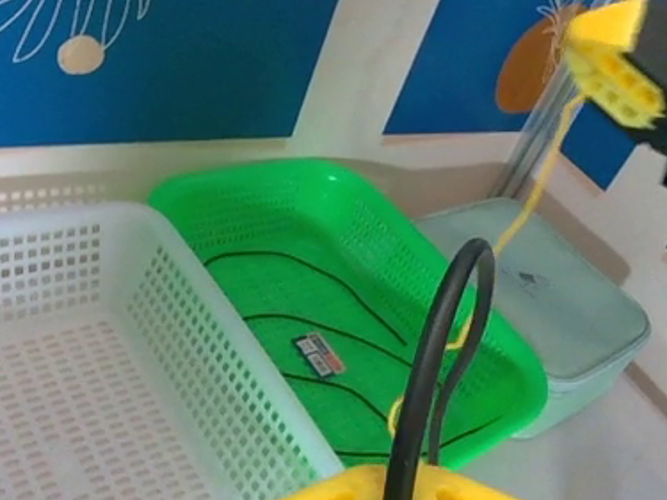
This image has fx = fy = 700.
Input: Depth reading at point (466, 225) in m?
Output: About 0.806 m
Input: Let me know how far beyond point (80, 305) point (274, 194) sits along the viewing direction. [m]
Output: About 0.131 m
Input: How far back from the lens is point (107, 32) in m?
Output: About 0.569 m
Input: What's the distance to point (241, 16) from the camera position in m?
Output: About 0.619 m
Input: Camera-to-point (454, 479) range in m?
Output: About 0.085 m
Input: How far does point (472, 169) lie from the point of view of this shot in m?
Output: About 0.972 m
